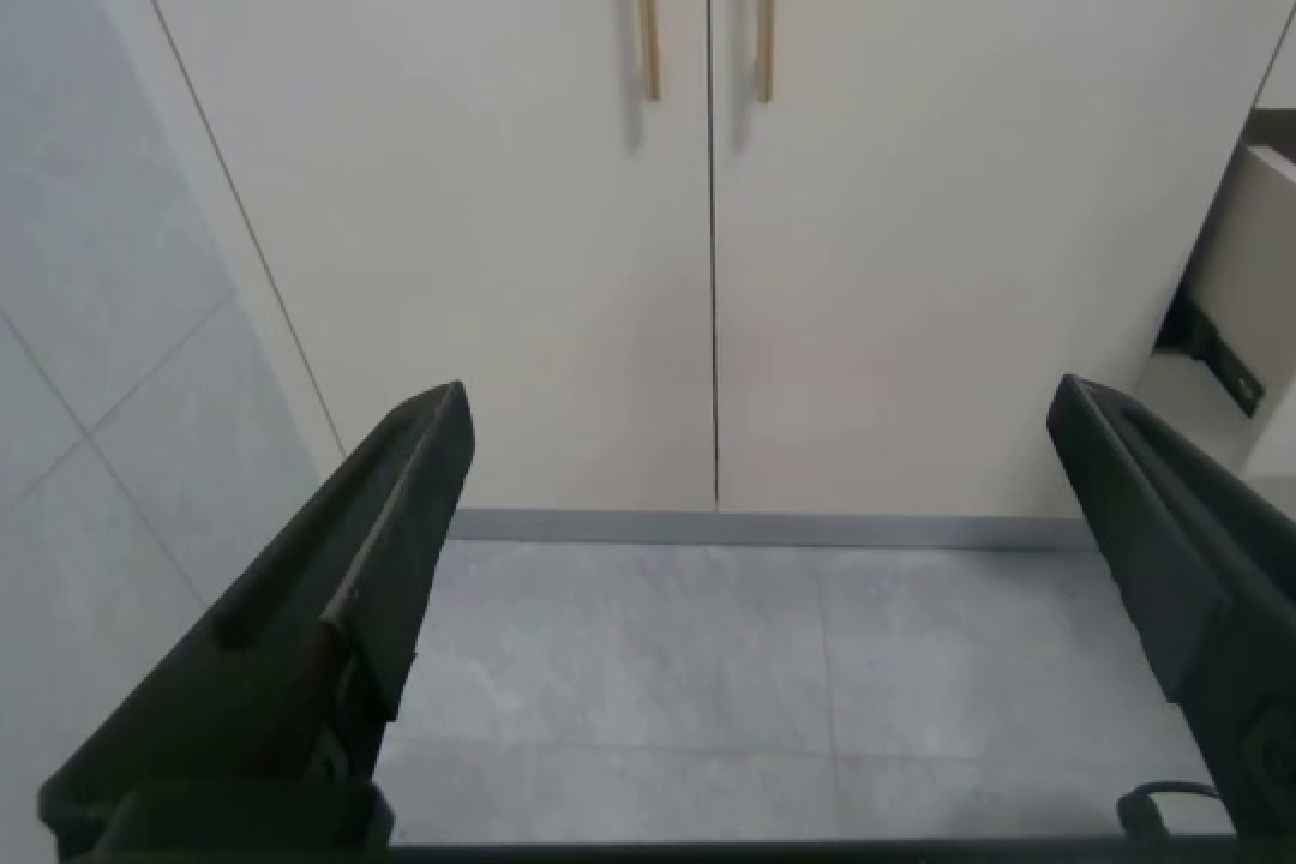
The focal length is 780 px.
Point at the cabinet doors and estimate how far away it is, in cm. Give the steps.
Location: (903, 241)
Opposite edges: (716, 258), (1186, 258)
Apparent size = 1186 - 716 = 470 px
Physical size: about 40.7 cm
Depth = focal length * physical size / apparent size = 780 * 40.7 / 470 = 67.5 cm
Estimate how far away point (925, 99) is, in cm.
59.3
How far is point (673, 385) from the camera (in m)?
0.787
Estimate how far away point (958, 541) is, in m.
0.993
